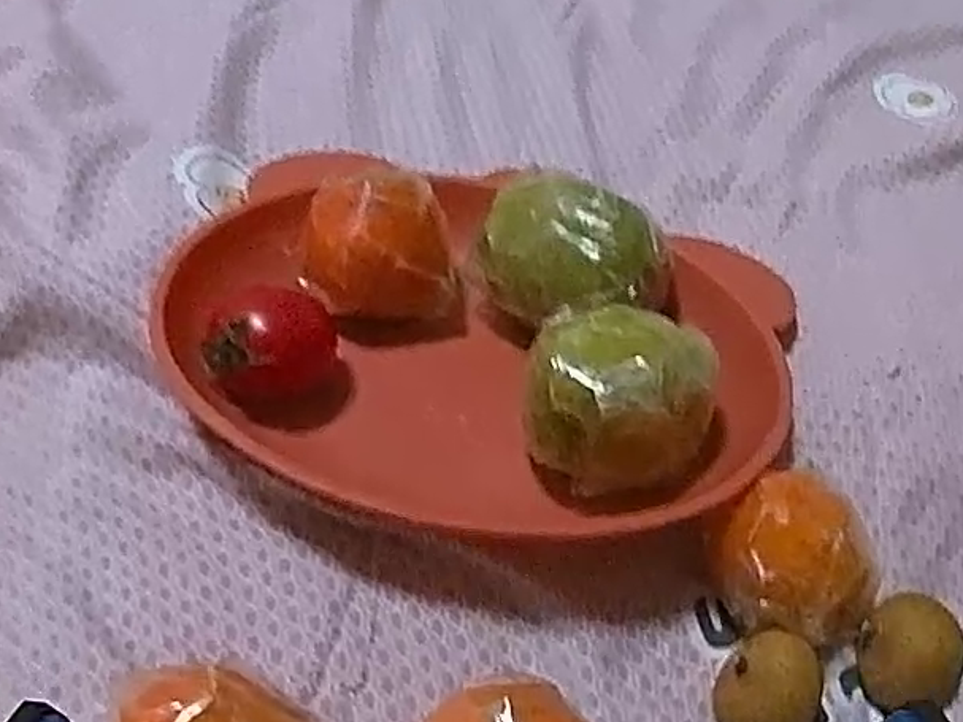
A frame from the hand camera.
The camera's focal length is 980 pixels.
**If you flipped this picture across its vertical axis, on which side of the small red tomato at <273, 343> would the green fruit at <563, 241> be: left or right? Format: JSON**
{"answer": "left"}

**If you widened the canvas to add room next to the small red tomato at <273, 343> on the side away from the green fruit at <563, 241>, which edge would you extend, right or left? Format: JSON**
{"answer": "left"}

